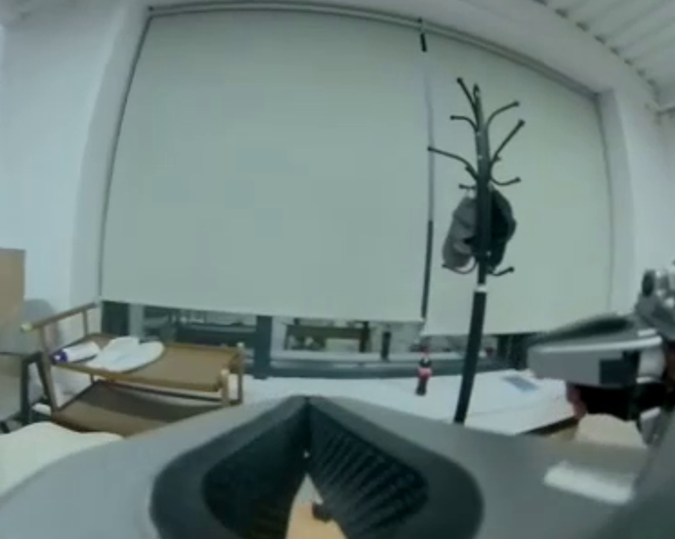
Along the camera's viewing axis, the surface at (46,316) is 34.1 inches out.
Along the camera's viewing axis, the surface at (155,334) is 64.4 inches out.
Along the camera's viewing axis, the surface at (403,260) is 55.7 inches out.
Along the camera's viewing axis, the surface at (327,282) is 53.2 inches out.
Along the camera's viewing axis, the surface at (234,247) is 49.7 inches out.
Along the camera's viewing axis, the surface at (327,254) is 52.9 inches out.
